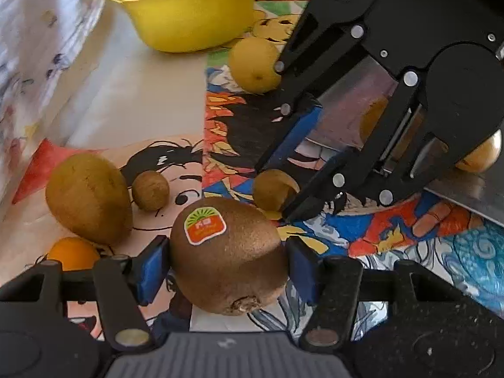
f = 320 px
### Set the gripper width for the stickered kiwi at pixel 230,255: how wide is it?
2.0 in

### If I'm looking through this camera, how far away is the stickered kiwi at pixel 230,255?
5.1 in

